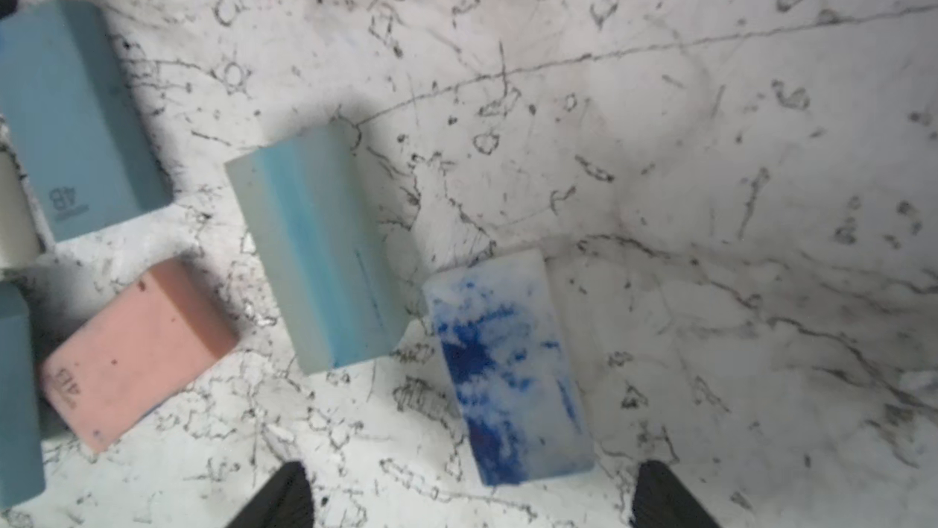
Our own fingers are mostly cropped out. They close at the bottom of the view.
Must the jaws be moved left so they line up with the pale blue eraser near (319,251)? yes
How far is the blue-stained white eraser near (508,367) from the end effector fingertips? No need to be exact. 0.02 m
Which way, up or down in the wrist camera picture, should the jaws move so they point straight at the pale blue eraser near (319,251)? up
